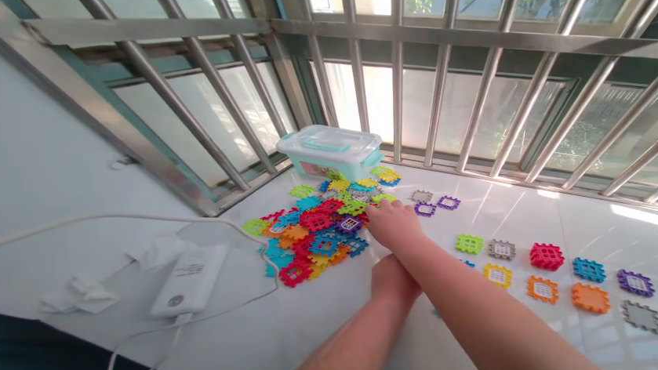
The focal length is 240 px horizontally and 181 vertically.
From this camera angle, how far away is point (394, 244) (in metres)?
0.40

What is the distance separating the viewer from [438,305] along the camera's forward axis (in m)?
0.28

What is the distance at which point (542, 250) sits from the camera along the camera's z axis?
1.190 ft

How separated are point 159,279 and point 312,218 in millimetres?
278

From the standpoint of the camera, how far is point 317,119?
863 millimetres

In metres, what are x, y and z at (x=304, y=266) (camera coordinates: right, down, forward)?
(-0.040, 0.201, 0.492)

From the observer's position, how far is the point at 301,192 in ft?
2.27

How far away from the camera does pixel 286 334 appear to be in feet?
1.36

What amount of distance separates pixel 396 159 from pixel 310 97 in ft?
1.18

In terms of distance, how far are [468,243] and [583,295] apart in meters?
0.22

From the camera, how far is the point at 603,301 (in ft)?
0.92

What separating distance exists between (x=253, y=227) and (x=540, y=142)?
754 mm

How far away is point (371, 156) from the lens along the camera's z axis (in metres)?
0.64

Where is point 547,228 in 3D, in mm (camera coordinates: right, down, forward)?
(502, 136, 442)

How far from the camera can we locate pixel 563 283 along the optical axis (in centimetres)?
33.1

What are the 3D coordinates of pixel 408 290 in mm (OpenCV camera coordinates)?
(120, 218, 356)

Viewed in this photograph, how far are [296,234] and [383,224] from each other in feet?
0.69
